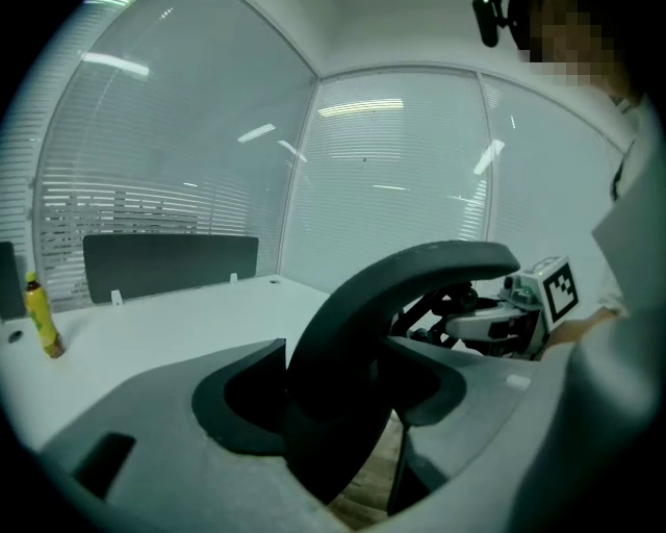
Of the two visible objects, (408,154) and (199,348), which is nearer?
(199,348)

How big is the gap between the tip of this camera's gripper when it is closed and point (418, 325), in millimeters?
823

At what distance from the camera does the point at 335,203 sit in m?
0.898

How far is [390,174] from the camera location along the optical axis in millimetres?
755

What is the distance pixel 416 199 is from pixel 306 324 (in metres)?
0.786

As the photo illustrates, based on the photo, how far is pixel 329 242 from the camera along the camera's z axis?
3.056ft

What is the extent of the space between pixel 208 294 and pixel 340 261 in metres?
0.700

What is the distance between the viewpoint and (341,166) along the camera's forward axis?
862 millimetres

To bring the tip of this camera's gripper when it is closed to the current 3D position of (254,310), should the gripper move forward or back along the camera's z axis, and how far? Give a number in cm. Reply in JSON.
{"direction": "forward", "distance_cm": 46.9}

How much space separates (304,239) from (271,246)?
0.771 ft

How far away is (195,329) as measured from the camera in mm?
378

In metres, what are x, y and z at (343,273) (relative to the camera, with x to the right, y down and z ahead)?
(0.058, 0.057, 0.906)

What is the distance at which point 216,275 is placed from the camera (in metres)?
0.679

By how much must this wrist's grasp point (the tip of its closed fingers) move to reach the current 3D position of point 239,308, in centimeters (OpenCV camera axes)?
(-38.8, 13.0, 45.6)

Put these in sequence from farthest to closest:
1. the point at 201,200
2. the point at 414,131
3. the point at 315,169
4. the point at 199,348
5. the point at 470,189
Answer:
the point at 315,169 → the point at 414,131 → the point at 470,189 → the point at 201,200 → the point at 199,348

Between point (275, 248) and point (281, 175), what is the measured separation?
1.637 feet

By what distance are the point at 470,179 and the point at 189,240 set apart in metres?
1.362

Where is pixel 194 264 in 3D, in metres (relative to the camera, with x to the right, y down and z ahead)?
(-0.630, 0.007, 0.569)

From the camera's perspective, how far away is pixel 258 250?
3.039 feet

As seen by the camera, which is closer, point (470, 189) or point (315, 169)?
point (470, 189)

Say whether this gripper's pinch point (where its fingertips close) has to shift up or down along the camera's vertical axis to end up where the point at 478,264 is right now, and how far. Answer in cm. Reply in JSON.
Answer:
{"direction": "up", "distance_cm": 5.3}

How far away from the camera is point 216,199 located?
2.017 ft

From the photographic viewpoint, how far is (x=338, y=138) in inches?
33.63

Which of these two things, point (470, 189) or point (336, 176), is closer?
point (470, 189)

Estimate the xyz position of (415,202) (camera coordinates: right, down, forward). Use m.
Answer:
(0.417, -0.312, 0.720)

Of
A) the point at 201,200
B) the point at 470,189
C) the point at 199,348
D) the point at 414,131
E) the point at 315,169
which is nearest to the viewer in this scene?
the point at 199,348

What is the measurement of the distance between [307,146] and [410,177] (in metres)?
0.740
